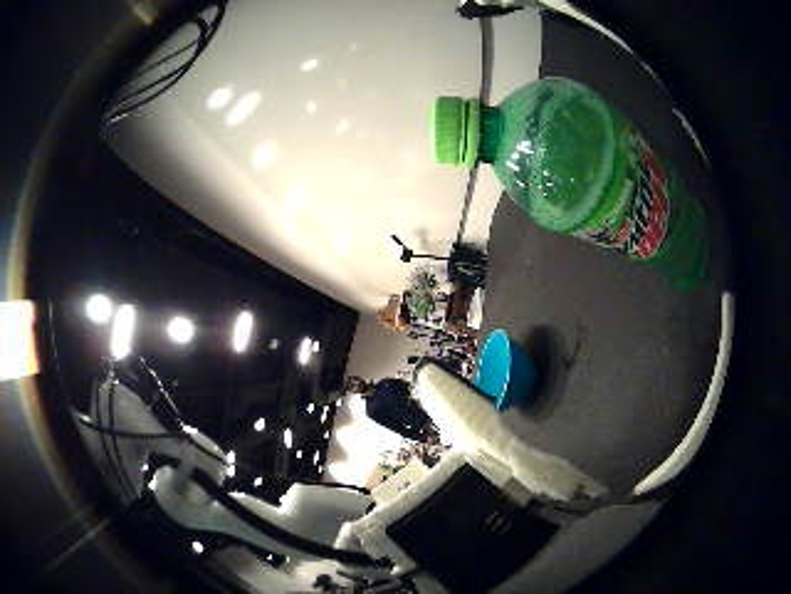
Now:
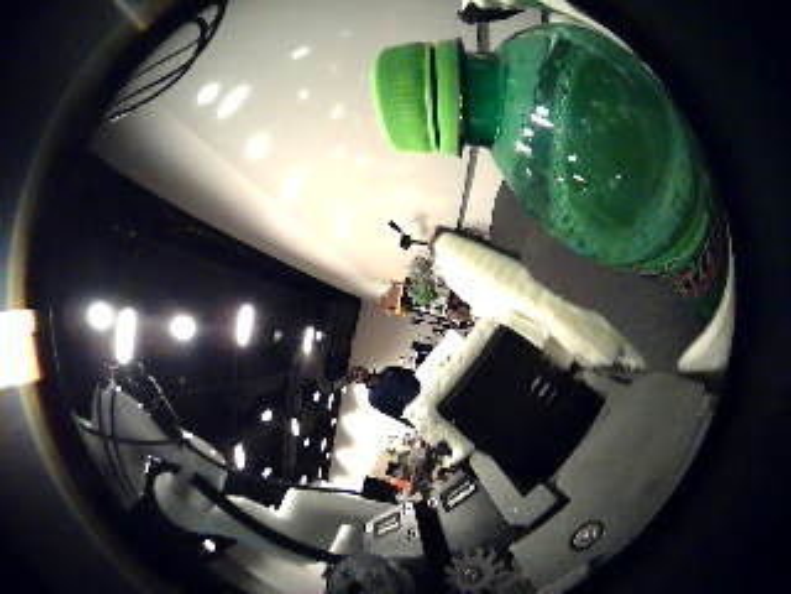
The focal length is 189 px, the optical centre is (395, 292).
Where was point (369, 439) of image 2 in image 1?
[363, 452]
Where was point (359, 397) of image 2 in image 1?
[355, 409]
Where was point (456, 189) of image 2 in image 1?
[456, 206]
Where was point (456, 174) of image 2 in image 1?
[456, 192]
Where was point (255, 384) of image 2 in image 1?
[251, 391]
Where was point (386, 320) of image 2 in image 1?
[384, 333]
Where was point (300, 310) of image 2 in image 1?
[298, 320]
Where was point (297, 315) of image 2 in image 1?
[295, 324]
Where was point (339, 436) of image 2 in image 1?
[332, 450]
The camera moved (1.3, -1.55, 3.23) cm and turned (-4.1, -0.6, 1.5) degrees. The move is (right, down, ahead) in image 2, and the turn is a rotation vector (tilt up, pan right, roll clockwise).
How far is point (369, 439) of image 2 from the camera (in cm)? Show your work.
Match in image 1: (363, 452)
Lens distortion: too large to triangulate
Depth by eye: about 575.5 cm
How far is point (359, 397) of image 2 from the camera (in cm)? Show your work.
Match in image 1: (355, 409)
Lens distortion: too large to triangulate
Depth by eye: about 626.9 cm
